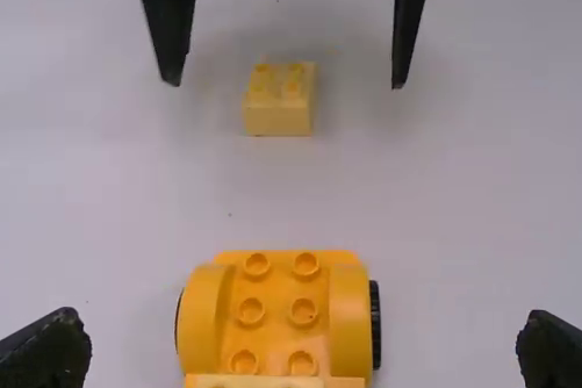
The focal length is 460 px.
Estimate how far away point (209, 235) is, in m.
0.19
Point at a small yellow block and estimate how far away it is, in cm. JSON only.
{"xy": [279, 97], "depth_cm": 21.2}
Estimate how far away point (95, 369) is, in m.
0.15
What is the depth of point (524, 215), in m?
0.18
